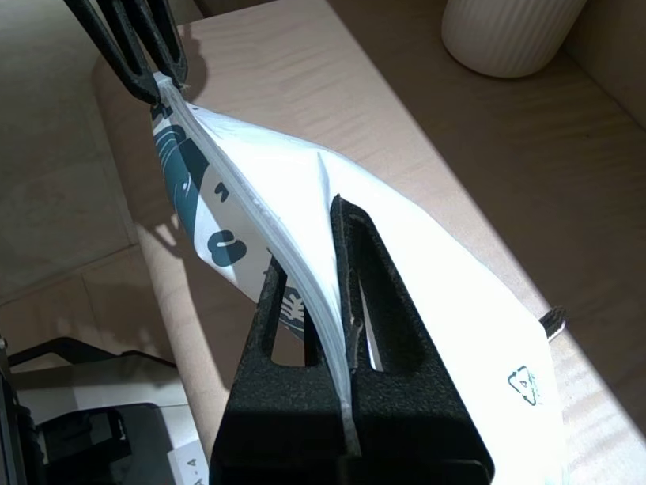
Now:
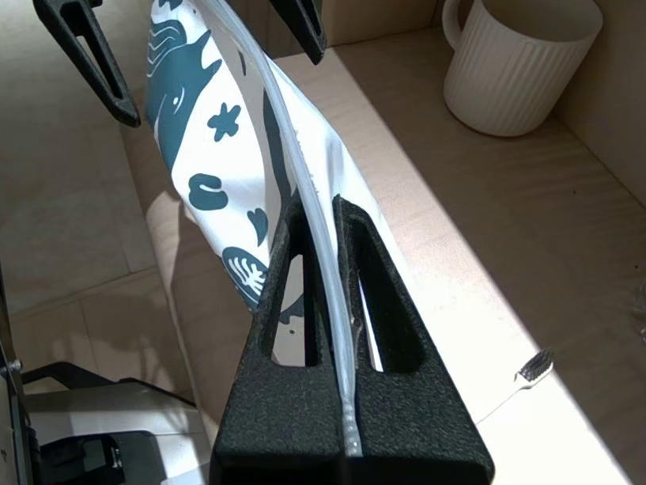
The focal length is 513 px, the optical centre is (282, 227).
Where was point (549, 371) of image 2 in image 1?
[561, 331]
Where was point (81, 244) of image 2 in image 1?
[80, 218]
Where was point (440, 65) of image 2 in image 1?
[436, 3]
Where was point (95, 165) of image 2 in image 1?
[90, 137]
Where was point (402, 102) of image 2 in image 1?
[396, 46]
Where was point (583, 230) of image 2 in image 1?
[596, 176]
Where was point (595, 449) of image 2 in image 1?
[611, 414]
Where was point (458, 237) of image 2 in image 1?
[459, 190]
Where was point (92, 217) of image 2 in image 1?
[89, 189]
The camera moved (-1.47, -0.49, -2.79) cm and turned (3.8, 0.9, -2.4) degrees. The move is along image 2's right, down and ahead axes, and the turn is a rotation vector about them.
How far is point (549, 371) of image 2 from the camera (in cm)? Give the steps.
In image 1: (561, 331)
Lens distortion: small
Without the rotation = (561, 331) rotated by (-3.8, -0.9, 2.4) degrees = (550, 378)
Parallax in y = 378 - 371 = 7 px, too small to triangulate
Depth by eye ~ 30.4 cm
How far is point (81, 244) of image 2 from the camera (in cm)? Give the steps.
In image 1: (80, 218)
Lens distortion: small
Without the rotation = (80, 218) rotated by (-3.8, -0.9, 2.4) degrees = (70, 243)
Parallax in x = 70 - 81 = -11 px
Pixels from centre = 70 - 282 = -212 px
Depth = (focal length * move right - pixels from centre * move ahead) / parallax = (513 * (-1.47) - (-212) * (-2.79)) / (-11) = (-754.11 - 591.48) / (-11) = -1345.59 / (-11) = 122.3 cm
